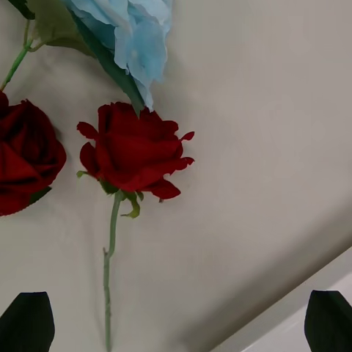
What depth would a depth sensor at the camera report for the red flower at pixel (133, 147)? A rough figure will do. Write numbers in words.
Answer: one hundred ninety-one millimetres
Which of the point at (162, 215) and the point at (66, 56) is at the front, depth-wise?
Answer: the point at (66, 56)
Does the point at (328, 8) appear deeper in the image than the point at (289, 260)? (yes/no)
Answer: no
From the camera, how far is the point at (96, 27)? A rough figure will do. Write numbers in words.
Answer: one hundred fifty-two millimetres
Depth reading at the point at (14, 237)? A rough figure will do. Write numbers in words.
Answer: two hundred ninety-seven millimetres
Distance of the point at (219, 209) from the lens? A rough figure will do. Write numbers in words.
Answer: two hundred seventy-nine millimetres
